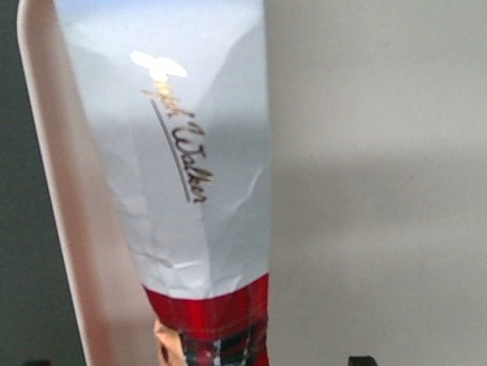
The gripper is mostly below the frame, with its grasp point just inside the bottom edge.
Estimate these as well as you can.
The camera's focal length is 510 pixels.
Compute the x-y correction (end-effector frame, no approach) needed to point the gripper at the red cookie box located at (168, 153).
0.00 meters left and 0.07 meters up.
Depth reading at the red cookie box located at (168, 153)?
About 0.10 meters.
